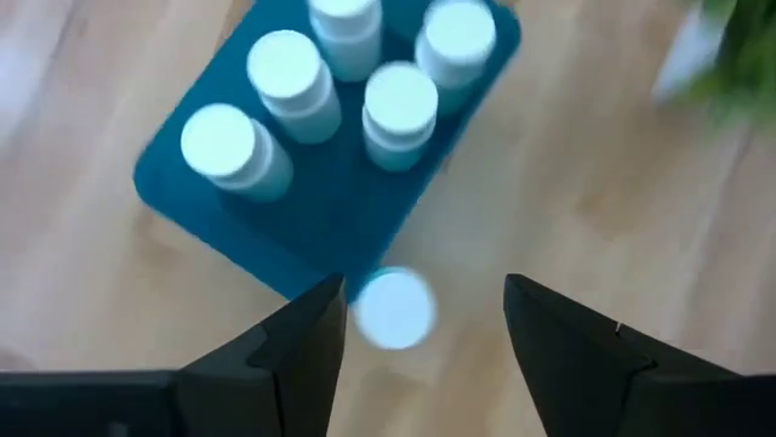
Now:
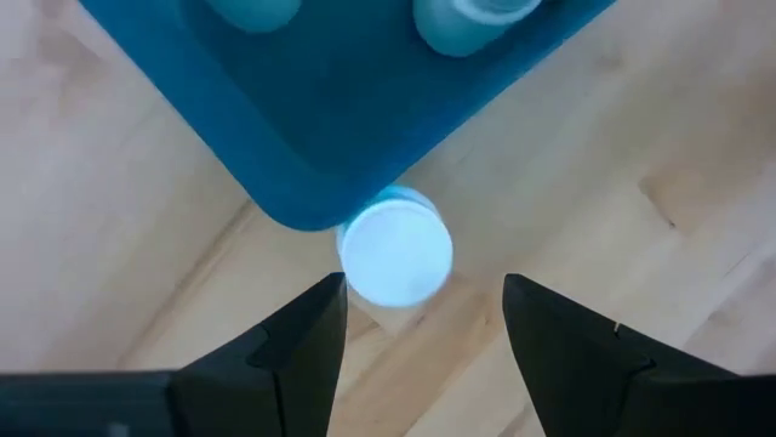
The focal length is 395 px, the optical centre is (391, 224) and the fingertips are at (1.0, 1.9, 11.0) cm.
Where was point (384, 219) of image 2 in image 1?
[383, 286]
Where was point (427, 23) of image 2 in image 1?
[379, 160]
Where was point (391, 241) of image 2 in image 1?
[393, 302]
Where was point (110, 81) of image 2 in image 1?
[186, 262]
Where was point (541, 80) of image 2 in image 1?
[469, 165]
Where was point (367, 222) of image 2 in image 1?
[373, 294]
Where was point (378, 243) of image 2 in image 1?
[385, 305]
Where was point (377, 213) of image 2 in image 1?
[377, 286]
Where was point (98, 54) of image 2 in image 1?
[175, 246]
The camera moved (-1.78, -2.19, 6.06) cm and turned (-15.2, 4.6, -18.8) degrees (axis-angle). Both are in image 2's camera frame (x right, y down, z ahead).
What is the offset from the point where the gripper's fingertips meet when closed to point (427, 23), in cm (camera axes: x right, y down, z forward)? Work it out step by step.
In image 1: (379, 160)
Lens distortion: small
With the camera's turn undone = (379, 160) rotated by (15.2, -4.6, 18.8) degrees = (387, 40)
Disparity in x = 387 - 427 = -40 px
Pixels from centre = 387 - 391 = -4 px
Depth = (focal length × move right - pixels from centre × move ahead) / disparity = (395 × (-1.78) - (-4) × 6.06) / (-40) = (-703.1 - (-24.24)) / (-40) = -678.86 / (-40) = 17.0 cm
Right of the camera = (x - centre x) × depth / focal length = (427 - 391) × 17.0 / 395 = 1.5 cm
Down from the camera = (y - centre y) × depth / focal length = (23 - 224) × 17.0 / 395 = -8.7 cm
Offset = (right, down, depth) - fingertips = (1.5, -8.7, 17.0) - (1.0, 1.9, 11.0) = (0.5, -10.6, 6.0) cm
Is that point where the fingertips would close? no
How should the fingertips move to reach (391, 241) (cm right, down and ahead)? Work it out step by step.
In image 1: (393, 302)
Lens distortion: small
With the camera's turn undone = (393, 302) rotated by (15.2, -4.6, 18.8) degrees = (354, 189)
Disparity in y = 189 - 241 = -52 px
Pixels from centre = 189 - 224 = -35 px
Depth = (focal length × move down - pixels from centre × move ahead) / disparity = (395 × (-2.19) - (-35) × 6.06) / (-52) = (-865.05 - (-212.1)) / (-52) = -652.95 / (-52) = 12.6 cm
Right of the camera = (x - centre x) × depth / focal length = (391 - 391) × 12.6 / 395 = 0.0 cm
Down from the camera = (y - centre y) × depth / focal length = (241 - 224) × 12.6 / 395 = 0.5 cm
Offset = (right, down, depth) - fingertips = (0.0, 0.5, 12.6) - (1.0, 1.9, 11.0) = (-1.0, -1.4, 1.6) cm
Is that point where the fingertips would close? no
